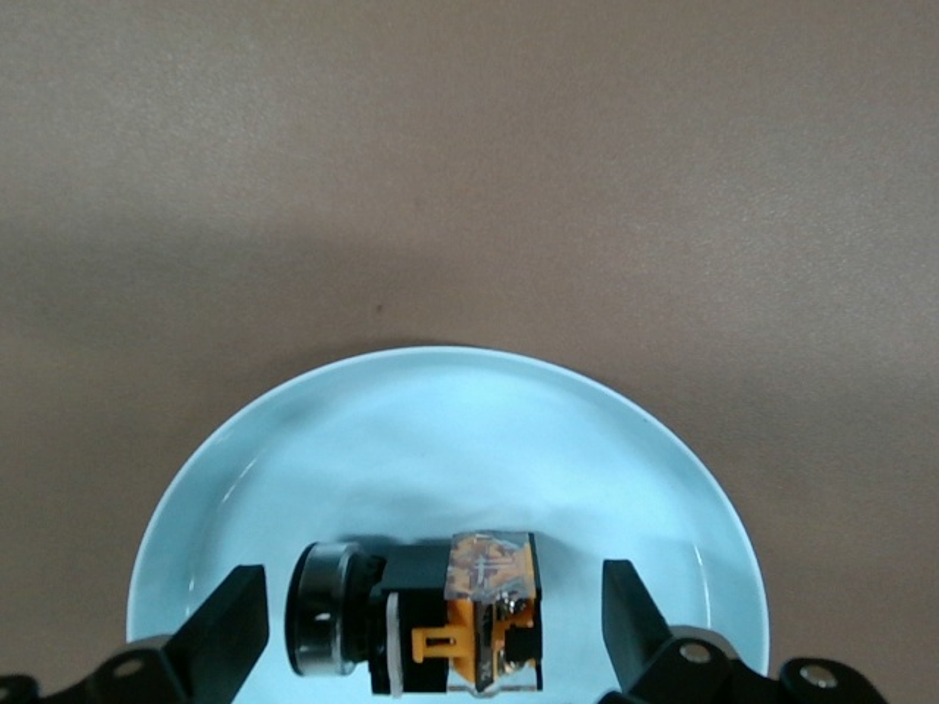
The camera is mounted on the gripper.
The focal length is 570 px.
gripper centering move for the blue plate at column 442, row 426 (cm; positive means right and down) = (0, -4)
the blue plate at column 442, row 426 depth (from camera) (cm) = 17
